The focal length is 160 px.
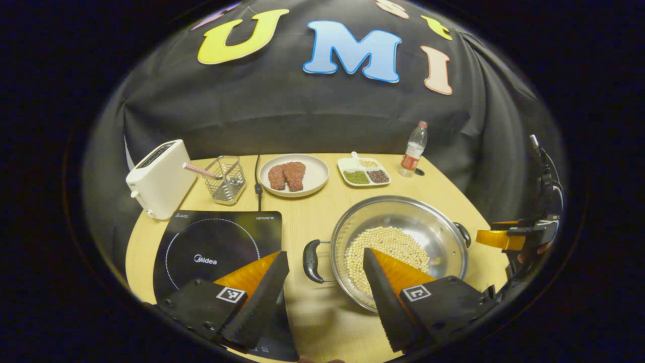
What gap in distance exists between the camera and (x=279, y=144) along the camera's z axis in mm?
592

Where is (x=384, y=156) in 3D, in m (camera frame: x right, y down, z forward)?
(0.258, -0.127, 0.637)

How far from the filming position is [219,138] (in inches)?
19.94

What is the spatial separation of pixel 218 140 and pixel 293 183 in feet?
1.248

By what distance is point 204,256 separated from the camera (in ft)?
0.643

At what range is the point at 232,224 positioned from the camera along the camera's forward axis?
27.3 cm

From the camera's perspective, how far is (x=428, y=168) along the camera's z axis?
1.923 feet

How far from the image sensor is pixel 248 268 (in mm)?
102

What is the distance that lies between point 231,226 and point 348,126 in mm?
539

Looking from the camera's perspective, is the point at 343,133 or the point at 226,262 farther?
the point at 343,133

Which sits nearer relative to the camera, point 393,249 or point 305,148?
point 393,249

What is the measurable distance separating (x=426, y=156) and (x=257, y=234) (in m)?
0.798

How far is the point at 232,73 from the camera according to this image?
34.7 cm

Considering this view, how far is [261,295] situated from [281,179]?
1.333 ft

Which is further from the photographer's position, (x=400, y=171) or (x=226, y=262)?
(x=400, y=171)

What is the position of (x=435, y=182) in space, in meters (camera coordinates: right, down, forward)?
(0.422, -0.004, 0.502)

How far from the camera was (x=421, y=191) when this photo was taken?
455mm

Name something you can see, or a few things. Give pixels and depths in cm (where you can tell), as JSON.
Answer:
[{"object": "steel pot", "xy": [403, 214], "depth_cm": 31.3}, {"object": "water bottle", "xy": [413, 151]}, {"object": "white toaster", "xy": [156, 179]}, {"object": "wire basket", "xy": [225, 179]}, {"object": "black induction cooktop", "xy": [216, 242], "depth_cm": 22.9}]
